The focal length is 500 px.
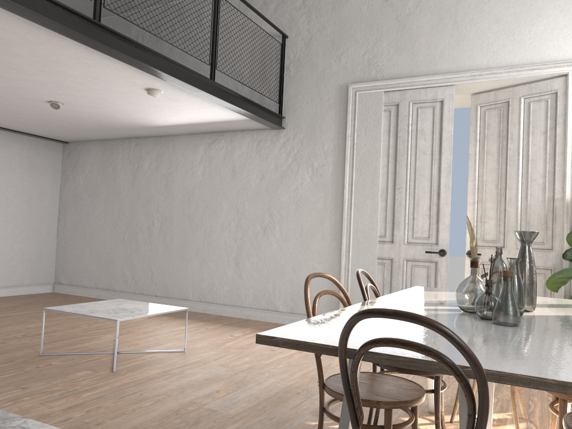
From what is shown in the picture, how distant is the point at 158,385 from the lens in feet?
11.4

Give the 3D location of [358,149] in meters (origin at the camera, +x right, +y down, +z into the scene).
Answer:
(0.85, -0.82, 5.84)

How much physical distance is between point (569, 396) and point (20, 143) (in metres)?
7.79

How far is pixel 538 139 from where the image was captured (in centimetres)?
509

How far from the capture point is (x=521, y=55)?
5084mm

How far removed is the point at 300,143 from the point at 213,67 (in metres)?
1.64

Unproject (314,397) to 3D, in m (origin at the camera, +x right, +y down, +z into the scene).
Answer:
(0.19, 1.21, 3.36)

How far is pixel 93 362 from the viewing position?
398 cm

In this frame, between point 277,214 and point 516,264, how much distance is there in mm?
4251

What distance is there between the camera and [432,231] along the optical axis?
5.44 meters

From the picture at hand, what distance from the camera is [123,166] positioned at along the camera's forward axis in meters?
7.56

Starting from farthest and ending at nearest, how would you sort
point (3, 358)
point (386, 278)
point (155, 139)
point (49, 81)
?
1. point (155, 139)
2. point (386, 278)
3. point (49, 81)
4. point (3, 358)

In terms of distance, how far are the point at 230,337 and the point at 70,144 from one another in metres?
4.83

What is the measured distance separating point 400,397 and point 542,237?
3711mm

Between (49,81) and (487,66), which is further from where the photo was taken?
(487,66)

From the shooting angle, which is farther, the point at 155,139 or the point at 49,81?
the point at 155,139

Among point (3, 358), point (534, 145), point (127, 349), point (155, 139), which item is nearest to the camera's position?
point (3, 358)

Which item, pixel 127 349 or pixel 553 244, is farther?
pixel 553 244

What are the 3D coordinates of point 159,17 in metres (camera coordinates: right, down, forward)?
(-1.89, -3.01, 7.39)

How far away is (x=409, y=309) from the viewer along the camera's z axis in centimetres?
225

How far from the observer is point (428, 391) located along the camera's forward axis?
2.51 m

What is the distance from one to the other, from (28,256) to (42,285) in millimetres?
528

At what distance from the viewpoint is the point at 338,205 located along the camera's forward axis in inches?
233
